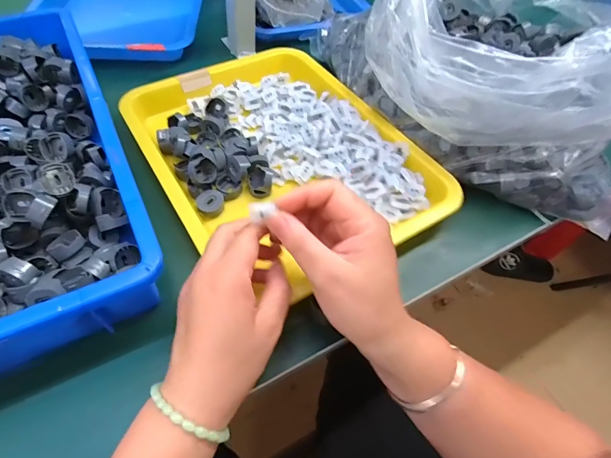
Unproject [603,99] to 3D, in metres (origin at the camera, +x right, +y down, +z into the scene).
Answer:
(0.274, -0.121, 0.357)

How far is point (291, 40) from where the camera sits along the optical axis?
547 millimetres

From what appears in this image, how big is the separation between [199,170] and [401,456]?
0.436m

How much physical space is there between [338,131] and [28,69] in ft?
1.127

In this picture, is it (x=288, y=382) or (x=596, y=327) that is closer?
(x=288, y=382)

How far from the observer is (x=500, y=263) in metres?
1.265

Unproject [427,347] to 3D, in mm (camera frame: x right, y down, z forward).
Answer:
(84, 84, 257)

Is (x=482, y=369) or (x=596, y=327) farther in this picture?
(x=596, y=327)

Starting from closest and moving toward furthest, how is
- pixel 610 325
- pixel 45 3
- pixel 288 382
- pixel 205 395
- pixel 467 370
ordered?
pixel 205 395 < pixel 467 370 < pixel 45 3 < pixel 288 382 < pixel 610 325

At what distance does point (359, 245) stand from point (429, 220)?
151mm

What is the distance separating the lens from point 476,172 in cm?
40.4

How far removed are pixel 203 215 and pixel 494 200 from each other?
324 millimetres

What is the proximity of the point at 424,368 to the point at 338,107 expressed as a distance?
0.291 metres

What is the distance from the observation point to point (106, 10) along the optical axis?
59.0 cm

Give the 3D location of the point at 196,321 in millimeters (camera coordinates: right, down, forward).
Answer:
(-69, 58, 211)

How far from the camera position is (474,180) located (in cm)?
40.7

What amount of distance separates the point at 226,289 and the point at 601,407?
1510mm

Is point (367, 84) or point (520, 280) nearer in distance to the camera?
point (367, 84)

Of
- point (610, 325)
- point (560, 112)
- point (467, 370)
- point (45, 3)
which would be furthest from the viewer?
point (610, 325)

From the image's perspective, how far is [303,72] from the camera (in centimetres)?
47.3

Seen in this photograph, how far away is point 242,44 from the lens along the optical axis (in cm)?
51.3

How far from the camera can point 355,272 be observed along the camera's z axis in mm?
234

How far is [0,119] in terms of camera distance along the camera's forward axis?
33.9 cm
